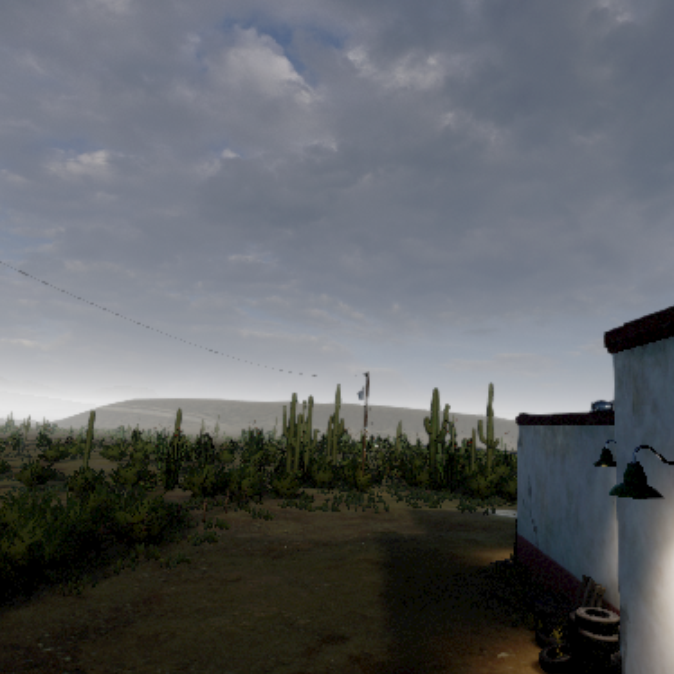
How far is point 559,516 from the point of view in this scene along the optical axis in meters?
13.2

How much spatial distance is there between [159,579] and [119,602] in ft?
6.89

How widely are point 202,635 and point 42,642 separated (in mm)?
2758

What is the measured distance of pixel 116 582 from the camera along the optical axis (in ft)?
49.2

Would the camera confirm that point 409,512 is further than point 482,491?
No

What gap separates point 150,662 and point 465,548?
11974mm

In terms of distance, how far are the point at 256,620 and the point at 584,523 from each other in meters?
6.81

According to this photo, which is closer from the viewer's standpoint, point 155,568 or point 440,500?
point 155,568

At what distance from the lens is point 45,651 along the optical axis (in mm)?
10410

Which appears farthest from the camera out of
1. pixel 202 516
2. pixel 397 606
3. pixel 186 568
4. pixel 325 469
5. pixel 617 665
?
pixel 325 469

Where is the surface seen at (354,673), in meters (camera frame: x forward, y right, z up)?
(9.28, 0.34, -5.23)

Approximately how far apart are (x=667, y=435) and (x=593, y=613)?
569 centimetres

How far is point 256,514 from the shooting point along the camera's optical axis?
998 inches

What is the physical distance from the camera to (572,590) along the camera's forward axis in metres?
12.2

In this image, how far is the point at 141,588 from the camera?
14370 mm

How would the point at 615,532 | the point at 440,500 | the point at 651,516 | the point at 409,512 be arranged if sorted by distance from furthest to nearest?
the point at 440,500, the point at 409,512, the point at 615,532, the point at 651,516

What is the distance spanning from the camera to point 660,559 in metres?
5.46

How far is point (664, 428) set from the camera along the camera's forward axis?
5.46 m

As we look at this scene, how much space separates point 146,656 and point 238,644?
147cm

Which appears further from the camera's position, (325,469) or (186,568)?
(325,469)

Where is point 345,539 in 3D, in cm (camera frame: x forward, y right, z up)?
(2059, 43, -706)

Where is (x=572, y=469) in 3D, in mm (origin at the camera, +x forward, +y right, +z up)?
(12465, 5275, -2942)

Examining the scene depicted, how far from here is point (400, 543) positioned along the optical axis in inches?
763
